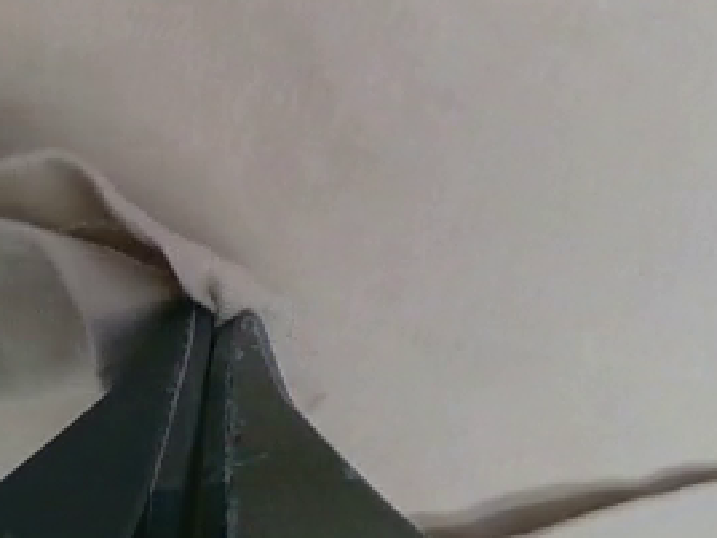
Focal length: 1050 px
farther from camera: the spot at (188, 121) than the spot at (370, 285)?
no
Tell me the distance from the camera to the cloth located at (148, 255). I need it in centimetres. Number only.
15.8
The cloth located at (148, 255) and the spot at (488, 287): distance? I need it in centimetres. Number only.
7.6
